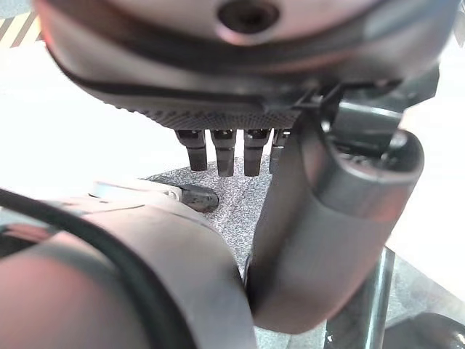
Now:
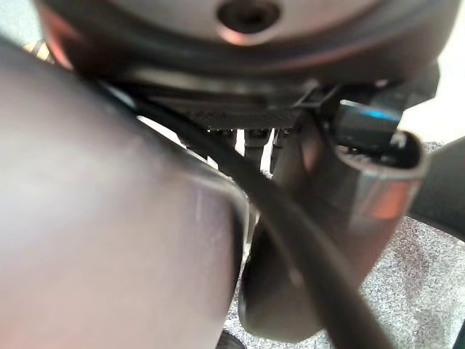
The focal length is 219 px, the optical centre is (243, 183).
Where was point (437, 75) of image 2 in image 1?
on the gripper
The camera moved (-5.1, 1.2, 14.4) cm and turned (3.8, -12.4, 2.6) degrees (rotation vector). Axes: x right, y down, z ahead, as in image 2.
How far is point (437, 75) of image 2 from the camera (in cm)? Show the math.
In image 1: it moves with the camera, so can't triangulate
Estimated depth: about 5.8 cm
